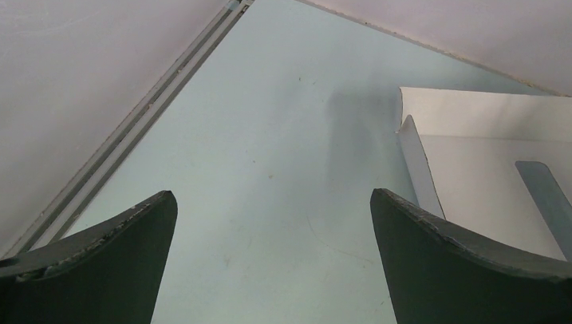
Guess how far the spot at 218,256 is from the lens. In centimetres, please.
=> The distance from the camera to the spot at 218,256 is 37.0 centimetres.
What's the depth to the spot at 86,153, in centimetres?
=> The spot at 86,153 appears at a camera distance of 44.7 centimetres.
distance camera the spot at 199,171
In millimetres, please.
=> Relative to the camera, the spot at 199,171 sits at a depth of 419 millimetres.
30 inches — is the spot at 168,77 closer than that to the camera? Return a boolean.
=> True
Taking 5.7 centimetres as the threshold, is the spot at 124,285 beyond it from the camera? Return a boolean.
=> True
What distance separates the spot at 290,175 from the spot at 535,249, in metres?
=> The estimated distance from the spot at 535,249 to the spot at 290,175 is 0.276 metres.
